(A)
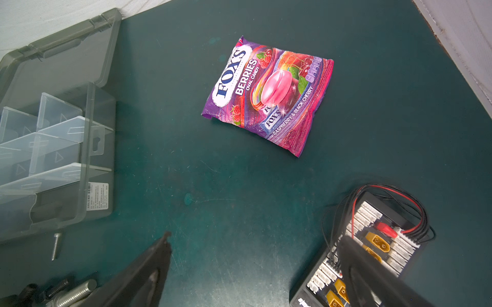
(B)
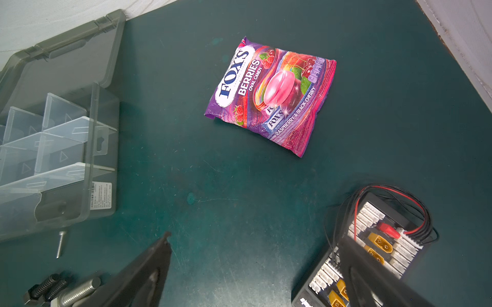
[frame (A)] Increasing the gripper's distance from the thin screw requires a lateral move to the right.
